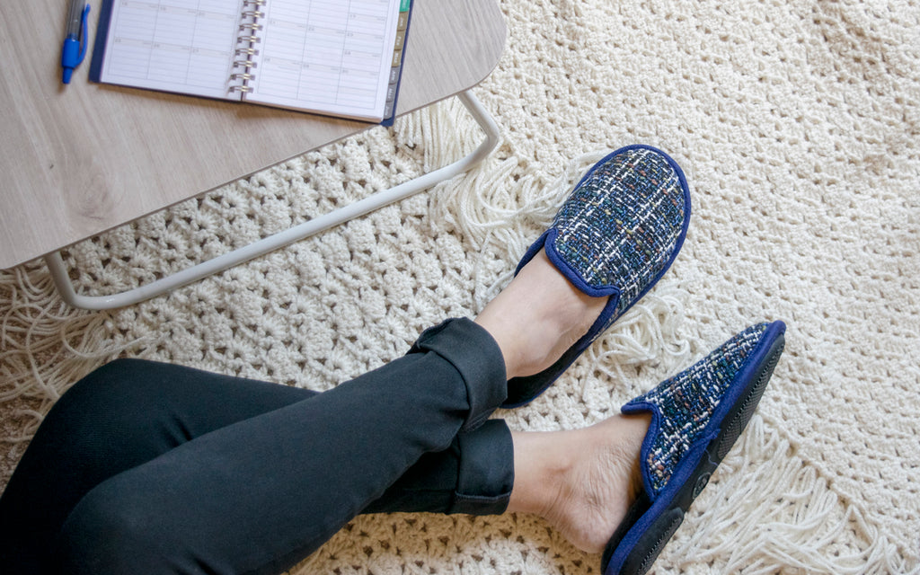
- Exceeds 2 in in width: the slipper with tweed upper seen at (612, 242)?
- yes
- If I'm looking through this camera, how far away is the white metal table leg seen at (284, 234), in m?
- About 0.766 m.
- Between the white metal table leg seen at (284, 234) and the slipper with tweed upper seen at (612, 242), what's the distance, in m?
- Around 0.289 m.
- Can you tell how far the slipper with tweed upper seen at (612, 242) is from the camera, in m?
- The camera is 0.748 m from the slipper with tweed upper seen at (612, 242).
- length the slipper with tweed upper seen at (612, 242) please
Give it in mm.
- Probably 258 mm.
